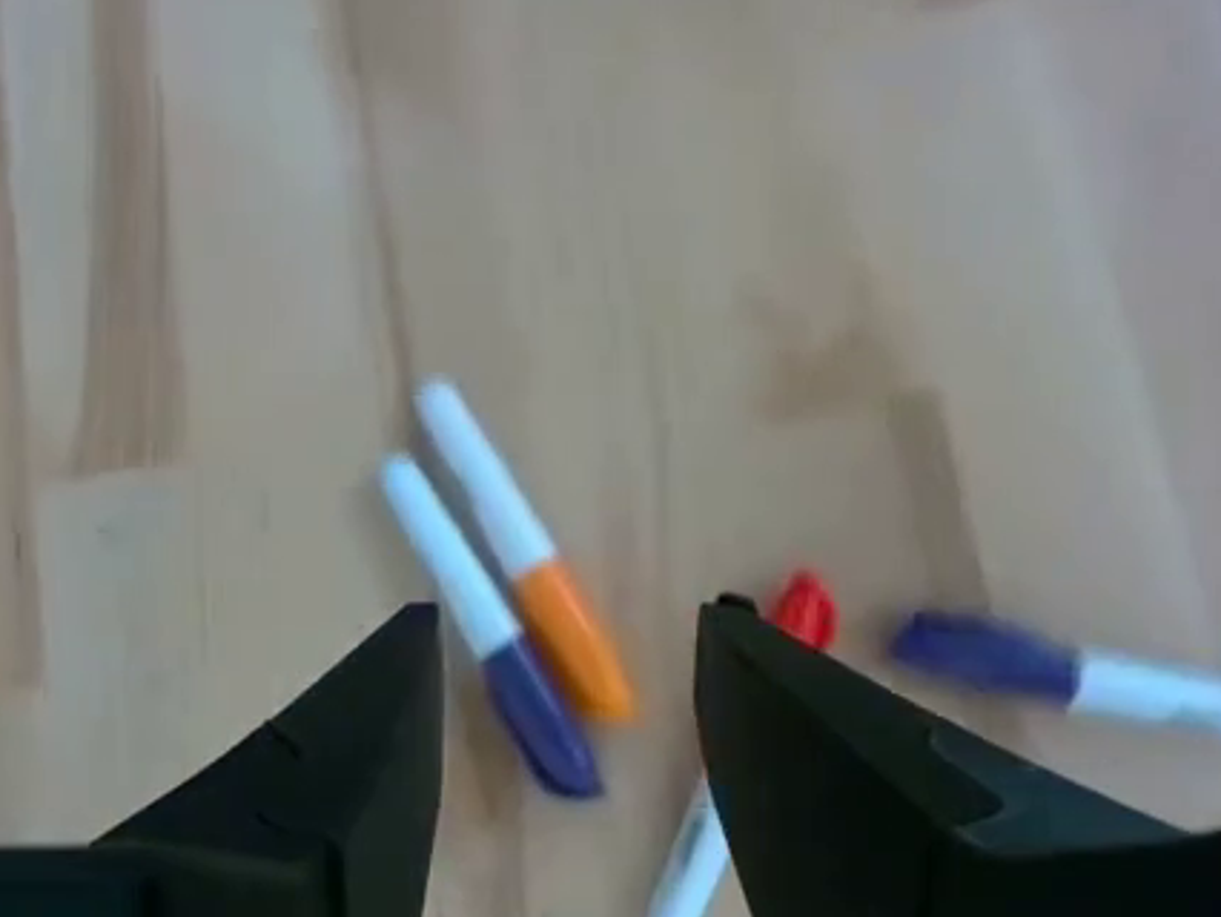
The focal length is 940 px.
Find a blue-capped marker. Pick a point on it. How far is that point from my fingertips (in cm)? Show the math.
Where the fingertips would meet: pixel (586, 651), depth ≈ 10.9 cm
Blue-capped marker: pixel (543, 726), depth ≈ 20.1 cm
Forward = object depth − fingertip depth = 20.1 − 10.9 = 9.2 cm
Right of the fingertips ≈ 0.0 cm
Down from the fingertips ≈ 3.2 cm
Distance = √(forward² + right² + down²) = √(9.2² + 0.0² + 3.2²) = 9.7 cm
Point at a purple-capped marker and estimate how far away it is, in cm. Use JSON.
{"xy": [975, 651], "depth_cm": 19.2}
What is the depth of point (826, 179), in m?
0.227
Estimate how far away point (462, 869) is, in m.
0.209
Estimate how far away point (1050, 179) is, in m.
0.220
